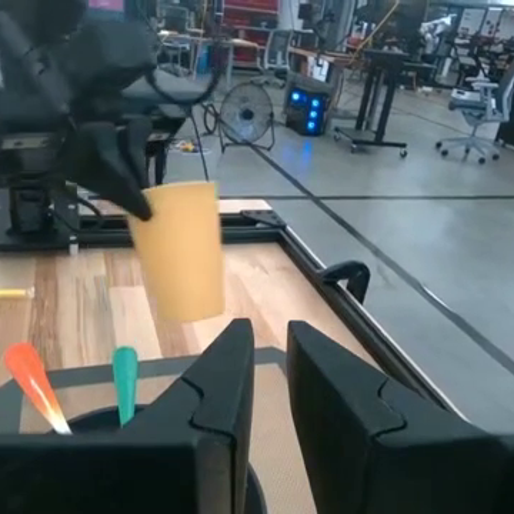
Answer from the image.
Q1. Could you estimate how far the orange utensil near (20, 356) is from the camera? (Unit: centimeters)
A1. 29.5 cm.

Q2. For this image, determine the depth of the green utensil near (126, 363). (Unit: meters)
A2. 0.313 m.

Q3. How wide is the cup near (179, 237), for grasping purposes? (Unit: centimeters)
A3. 6.6 cm.

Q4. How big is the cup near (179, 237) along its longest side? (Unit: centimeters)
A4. 10.9 cm.

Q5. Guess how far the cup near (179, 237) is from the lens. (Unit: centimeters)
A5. 35.3 cm.

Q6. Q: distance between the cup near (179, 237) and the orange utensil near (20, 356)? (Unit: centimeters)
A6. 13.7 cm.

